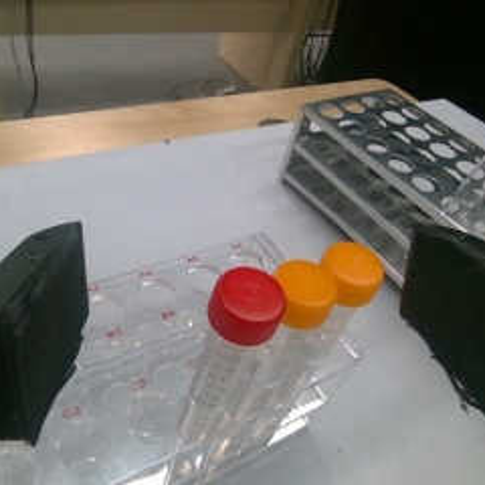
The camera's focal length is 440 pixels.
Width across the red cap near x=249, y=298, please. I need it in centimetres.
1.9 centimetres or so.

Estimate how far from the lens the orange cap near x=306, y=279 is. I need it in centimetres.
I'd say 13.7 centimetres.

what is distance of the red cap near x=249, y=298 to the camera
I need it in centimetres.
12.1 centimetres from the camera.

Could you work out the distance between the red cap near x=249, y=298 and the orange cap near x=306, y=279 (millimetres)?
They're about 25 millimetres apart.

